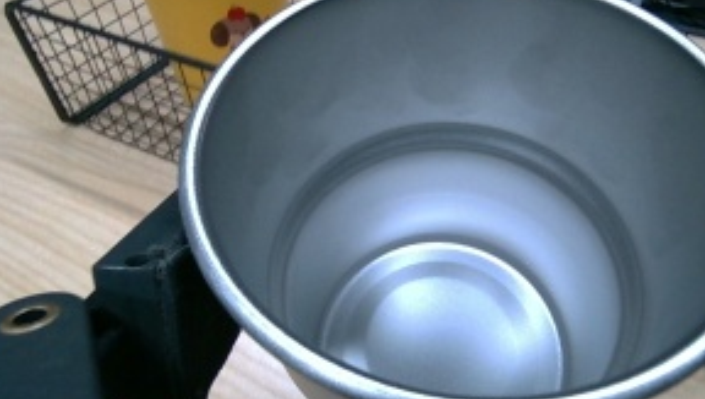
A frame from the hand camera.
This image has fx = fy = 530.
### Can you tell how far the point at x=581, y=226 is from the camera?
104 mm

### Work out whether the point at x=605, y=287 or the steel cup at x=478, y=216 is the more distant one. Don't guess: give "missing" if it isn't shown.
the steel cup at x=478, y=216

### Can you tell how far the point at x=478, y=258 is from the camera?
128 mm

